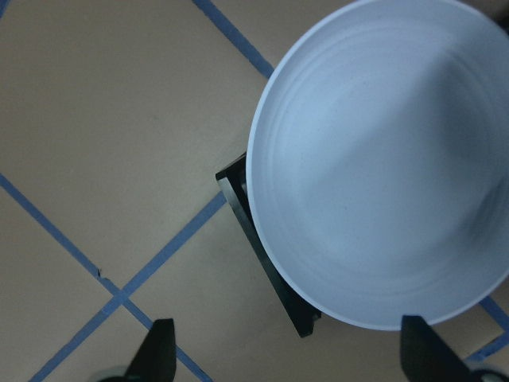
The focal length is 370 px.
What's the vertical misalignment between the gripper heading and the plate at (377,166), seen in the wrist cam in mm? Number only. Use signs: + is up. Answer: 64
sideways move needed to align with the plate in mm? Number only. Positive means left. Answer: -67
how much further forward from the jaw tips to the plate
Use mm. Number only. Answer: 95
